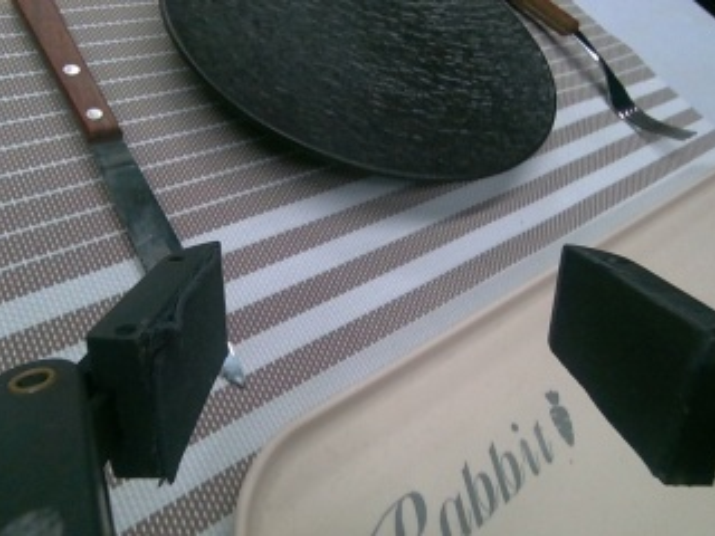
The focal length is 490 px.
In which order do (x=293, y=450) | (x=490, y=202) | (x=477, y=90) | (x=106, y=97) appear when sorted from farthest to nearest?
(x=477, y=90) > (x=490, y=202) > (x=106, y=97) > (x=293, y=450)

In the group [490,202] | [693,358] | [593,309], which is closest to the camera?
[693,358]

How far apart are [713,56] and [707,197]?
0.199 m

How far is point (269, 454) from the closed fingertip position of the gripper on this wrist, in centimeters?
6.3

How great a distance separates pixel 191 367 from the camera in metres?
0.080

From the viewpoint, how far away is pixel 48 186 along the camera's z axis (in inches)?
6.80

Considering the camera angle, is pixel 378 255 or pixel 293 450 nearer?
pixel 293 450

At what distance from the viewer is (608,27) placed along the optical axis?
0.386 m

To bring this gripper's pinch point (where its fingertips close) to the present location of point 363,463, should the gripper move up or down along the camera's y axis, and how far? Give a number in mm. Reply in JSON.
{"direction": "down", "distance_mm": 60}

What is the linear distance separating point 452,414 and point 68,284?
5.43 inches

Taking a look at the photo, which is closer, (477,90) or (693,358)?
(693,358)

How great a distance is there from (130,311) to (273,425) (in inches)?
3.69

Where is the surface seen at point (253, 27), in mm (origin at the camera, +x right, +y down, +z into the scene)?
(-51, -118, 236)

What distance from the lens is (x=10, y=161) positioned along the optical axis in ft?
0.568

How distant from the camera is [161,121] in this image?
0.670 ft

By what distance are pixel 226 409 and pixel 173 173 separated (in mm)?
98

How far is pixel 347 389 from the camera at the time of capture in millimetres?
153

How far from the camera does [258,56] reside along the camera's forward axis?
0.738 feet

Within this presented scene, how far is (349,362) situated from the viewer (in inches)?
6.82

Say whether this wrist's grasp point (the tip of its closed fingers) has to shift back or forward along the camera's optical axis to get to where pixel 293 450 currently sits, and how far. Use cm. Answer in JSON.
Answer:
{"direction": "forward", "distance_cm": 3.5}

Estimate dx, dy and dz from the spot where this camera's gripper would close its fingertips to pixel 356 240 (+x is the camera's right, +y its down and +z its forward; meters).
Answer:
(-0.006, -0.014, 0.091)

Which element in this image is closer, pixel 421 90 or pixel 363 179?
pixel 363 179

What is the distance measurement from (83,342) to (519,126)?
21.6 cm

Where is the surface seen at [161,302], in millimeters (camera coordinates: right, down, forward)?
(-30, 5, 74)

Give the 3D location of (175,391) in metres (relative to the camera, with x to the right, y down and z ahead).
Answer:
(-0.028, 0.019, 0.074)

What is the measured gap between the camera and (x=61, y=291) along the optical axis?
0.508ft
